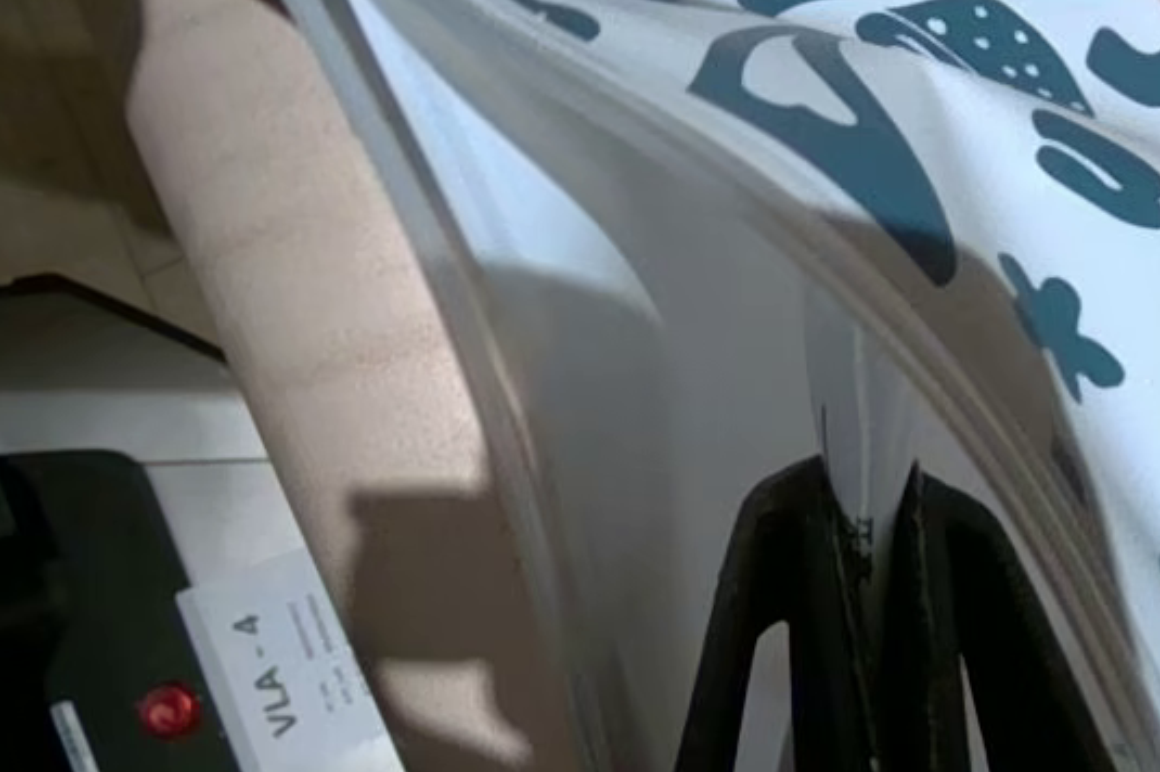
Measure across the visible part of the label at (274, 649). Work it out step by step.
Physical size ≈ 10.4 cm
Edge pixels: (245, 572), (320, 766)
Size in pixels = √((320 - 245)² + (766 - 572)²) = 208 px
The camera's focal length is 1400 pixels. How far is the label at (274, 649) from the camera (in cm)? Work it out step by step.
Depth = focal length × physical size / size in pixels = 1400 × 10.4 / 208 = 70.0 cm
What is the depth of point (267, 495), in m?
0.69
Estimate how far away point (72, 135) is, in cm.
93.6
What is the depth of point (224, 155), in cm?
20.4
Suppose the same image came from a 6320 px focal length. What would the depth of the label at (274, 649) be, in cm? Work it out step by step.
Depth = focal length × physical size / size in pixels = 6320 × 10.4 / 208 = 316.0 cm
